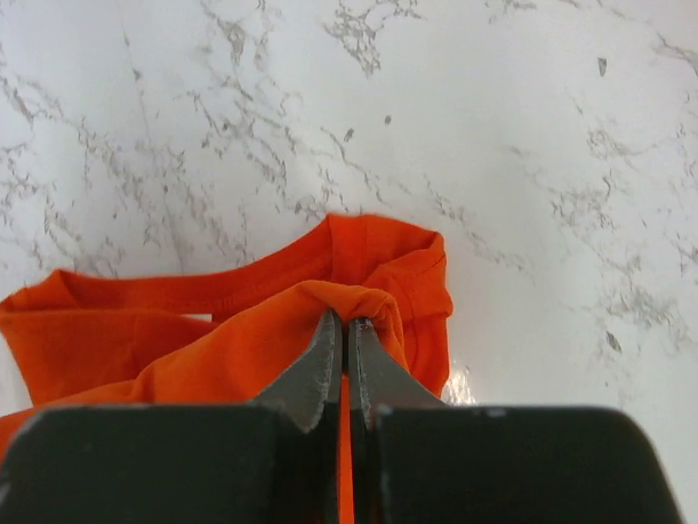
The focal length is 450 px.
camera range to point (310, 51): 293 mm
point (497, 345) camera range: 264 mm
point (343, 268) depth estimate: 264 mm
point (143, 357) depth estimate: 250 mm
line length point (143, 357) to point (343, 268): 123 mm
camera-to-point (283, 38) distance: 295 mm
